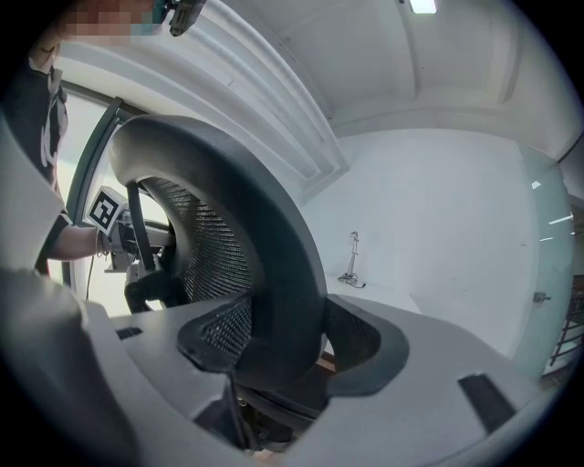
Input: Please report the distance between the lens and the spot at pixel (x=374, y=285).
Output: Estimated at 1.019 m.
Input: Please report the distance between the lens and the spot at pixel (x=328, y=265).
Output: Estimated at 1.311 m.
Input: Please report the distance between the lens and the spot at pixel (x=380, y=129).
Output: Estimated at 1.334 m.
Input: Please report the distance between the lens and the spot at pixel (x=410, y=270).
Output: Estimated at 0.879 m.
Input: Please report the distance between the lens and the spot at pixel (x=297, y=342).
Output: Estimated at 0.081 m.
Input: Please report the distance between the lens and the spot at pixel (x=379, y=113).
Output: Estimated at 1.350 m.
